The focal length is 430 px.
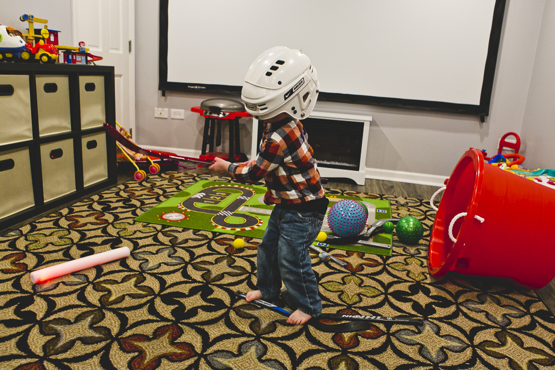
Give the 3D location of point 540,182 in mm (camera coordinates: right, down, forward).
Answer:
(1348, -14, 2184)

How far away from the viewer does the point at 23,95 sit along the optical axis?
7.14ft

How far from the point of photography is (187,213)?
8.21ft

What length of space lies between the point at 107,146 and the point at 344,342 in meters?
2.25

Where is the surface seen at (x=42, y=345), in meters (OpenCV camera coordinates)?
(-0.72, 0.49, 1.30)

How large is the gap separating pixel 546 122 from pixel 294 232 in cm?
261

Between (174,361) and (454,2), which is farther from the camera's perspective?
(454,2)

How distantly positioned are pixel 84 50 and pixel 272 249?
2.03 metres

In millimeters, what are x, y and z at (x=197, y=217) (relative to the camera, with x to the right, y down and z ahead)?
(-459, 186, 2455)

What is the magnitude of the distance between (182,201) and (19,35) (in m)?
1.30

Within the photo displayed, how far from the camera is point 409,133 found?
3740 millimetres

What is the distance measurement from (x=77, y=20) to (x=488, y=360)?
3.33 metres

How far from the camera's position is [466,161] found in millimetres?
1999

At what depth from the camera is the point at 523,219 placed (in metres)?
1.66

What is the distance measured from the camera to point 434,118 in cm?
369

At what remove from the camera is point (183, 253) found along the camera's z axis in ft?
6.55

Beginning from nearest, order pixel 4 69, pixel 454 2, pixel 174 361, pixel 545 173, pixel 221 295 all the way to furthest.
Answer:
pixel 174 361 < pixel 221 295 < pixel 4 69 < pixel 545 173 < pixel 454 2

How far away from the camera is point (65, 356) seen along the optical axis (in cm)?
126

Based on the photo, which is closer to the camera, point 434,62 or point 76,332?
point 76,332

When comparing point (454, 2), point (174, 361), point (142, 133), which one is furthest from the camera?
point (142, 133)

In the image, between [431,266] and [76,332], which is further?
[431,266]

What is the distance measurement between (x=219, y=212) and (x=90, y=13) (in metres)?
2.03

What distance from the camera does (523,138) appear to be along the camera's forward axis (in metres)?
3.51
